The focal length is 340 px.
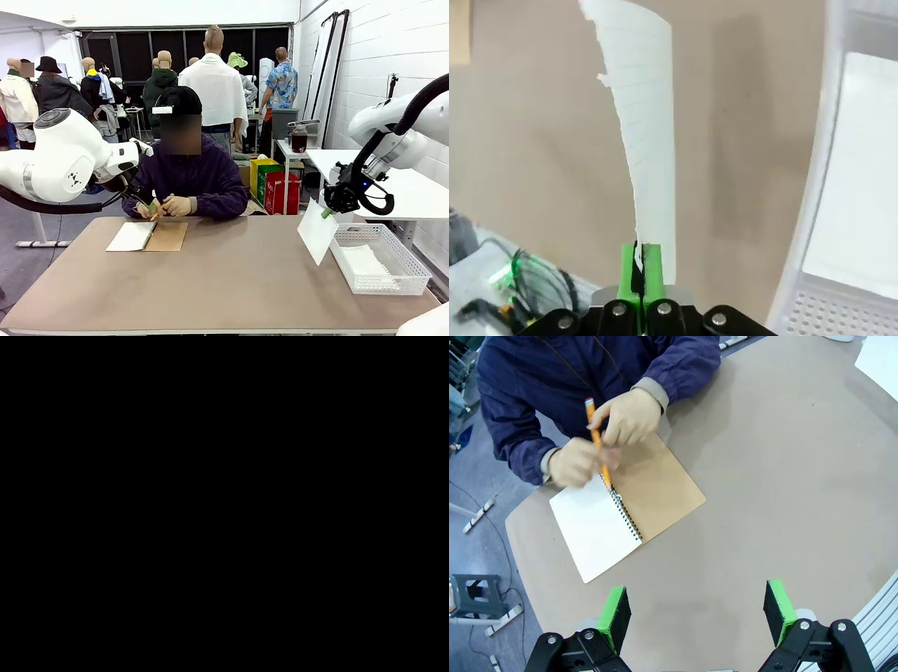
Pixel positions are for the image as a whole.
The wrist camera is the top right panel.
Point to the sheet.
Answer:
(644, 148)

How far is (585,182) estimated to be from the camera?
422 mm

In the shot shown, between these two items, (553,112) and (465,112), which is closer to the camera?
(553,112)

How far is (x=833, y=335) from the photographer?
250mm

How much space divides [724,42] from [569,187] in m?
0.277

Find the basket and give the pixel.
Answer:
[829, 46]

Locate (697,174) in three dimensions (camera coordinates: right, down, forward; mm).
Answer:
(25, 7, 340)

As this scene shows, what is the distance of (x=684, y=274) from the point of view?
0.386 m

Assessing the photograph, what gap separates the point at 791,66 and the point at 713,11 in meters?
0.086

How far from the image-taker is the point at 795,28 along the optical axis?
254 millimetres

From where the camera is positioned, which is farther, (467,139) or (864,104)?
(467,139)

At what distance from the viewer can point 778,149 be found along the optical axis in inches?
11.53

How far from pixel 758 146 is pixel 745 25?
0.109 m

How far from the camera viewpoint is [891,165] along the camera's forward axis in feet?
0.795

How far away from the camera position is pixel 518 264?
0.823 metres

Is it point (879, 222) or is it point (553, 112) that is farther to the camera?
point (553, 112)

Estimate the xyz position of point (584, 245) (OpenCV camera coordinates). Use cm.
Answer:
(-12.5, 11.0, 45.9)

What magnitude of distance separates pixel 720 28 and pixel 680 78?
63mm

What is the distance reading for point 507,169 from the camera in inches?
19.95
